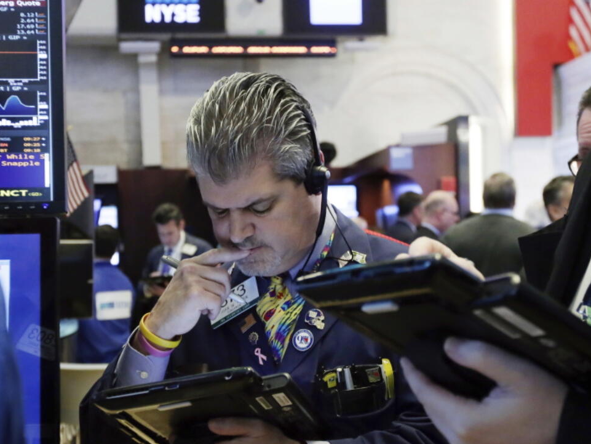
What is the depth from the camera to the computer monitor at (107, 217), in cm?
1005.9
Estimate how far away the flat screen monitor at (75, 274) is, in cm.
348.4
